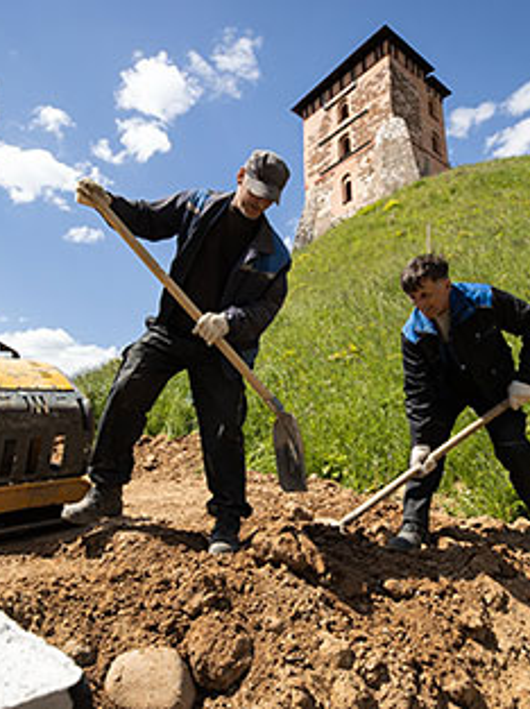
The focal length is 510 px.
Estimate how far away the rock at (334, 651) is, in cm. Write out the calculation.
Edges: (317, 652), (354, 652)
True span ≈ 11.8 cm
Span in the image = 354 - 317 = 37 px
Distance = focal length × true span / span in the image = 510 × 11.8 / 37 = 162.6 cm
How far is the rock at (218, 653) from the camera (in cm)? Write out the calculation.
Edges: (218, 612), (218, 693)
True span ≈ 26.4 cm
Span in the image = 693 - 612 = 81 px
Distance = focal length × true span / span in the image = 510 × 26.4 / 81 = 166.2 cm
